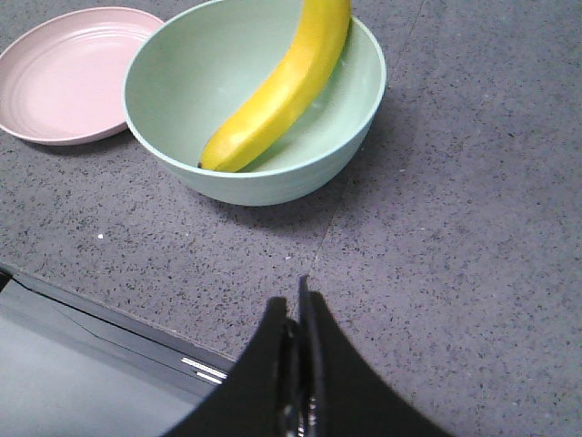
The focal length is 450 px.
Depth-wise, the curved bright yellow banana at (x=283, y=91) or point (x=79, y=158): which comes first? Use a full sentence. Weighing the curved bright yellow banana at (x=283, y=91) against point (x=79, y=158) for camera distance, the nearer is the curved bright yellow banana at (x=283, y=91).
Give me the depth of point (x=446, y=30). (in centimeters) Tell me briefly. Point (x=446, y=30) is at a depth of 49.4 cm.
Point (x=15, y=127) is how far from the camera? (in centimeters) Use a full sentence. The estimated depth of point (x=15, y=127) from the camera is 42.7 cm.
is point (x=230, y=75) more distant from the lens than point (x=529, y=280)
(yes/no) yes
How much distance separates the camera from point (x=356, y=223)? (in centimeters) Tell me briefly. Point (x=356, y=223) sits 36.9 cm from the camera.
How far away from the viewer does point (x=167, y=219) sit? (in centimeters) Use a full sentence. The estimated depth of point (x=167, y=219) from the camera is 38.2 cm.
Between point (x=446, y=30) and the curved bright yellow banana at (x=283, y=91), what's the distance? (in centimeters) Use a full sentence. Point (x=446, y=30) and the curved bright yellow banana at (x=283, y=91) are 24.1 cm apart.
